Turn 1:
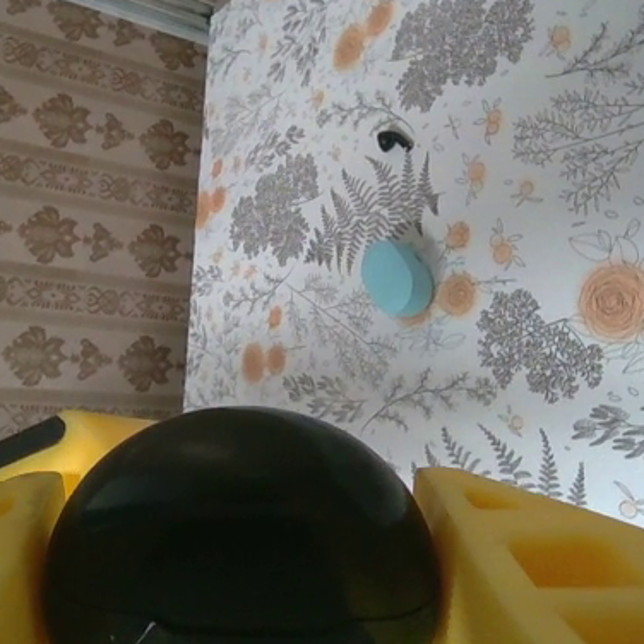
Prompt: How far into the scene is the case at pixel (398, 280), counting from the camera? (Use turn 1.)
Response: 45.9 cm

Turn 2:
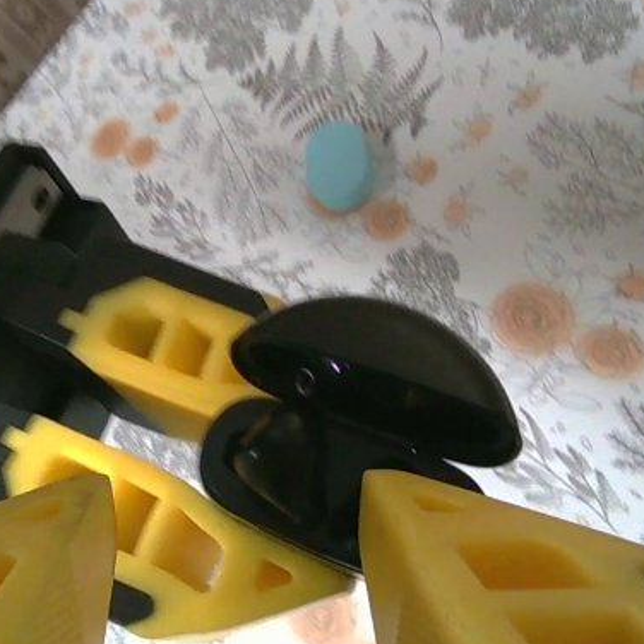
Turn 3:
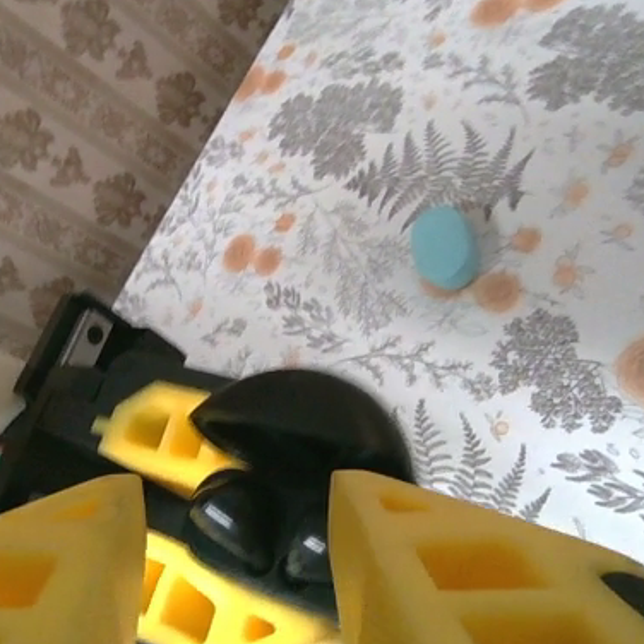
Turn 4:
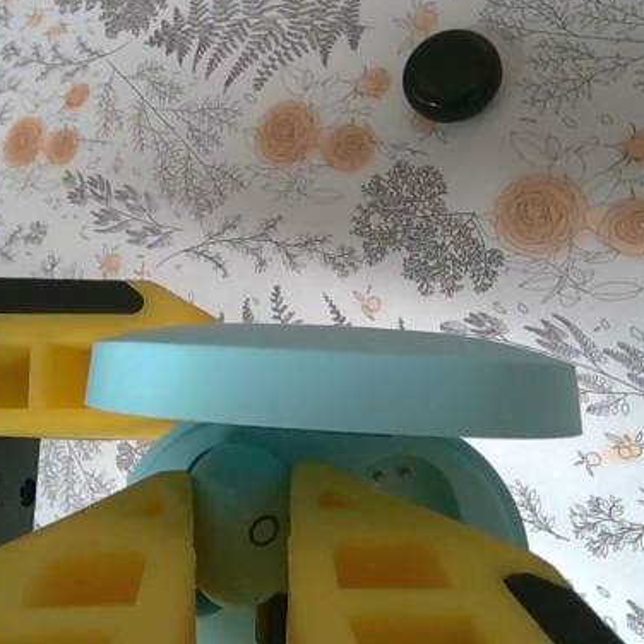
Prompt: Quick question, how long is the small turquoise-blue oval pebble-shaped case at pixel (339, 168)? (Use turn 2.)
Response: 6.2 cm

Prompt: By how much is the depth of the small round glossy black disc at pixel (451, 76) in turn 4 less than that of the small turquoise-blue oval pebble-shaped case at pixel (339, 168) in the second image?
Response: 8.9 cm

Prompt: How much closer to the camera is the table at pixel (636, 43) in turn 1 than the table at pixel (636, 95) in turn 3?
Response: 7.7 cm

